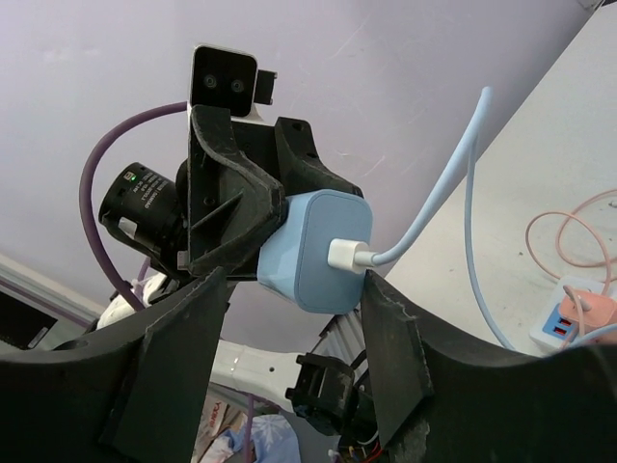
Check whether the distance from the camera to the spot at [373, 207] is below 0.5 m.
no

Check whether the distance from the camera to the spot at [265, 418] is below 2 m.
yes

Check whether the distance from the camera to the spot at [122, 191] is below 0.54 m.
yes

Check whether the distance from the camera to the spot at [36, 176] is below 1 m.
yes

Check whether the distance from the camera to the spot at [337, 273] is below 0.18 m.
yes

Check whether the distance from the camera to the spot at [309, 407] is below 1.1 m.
yes

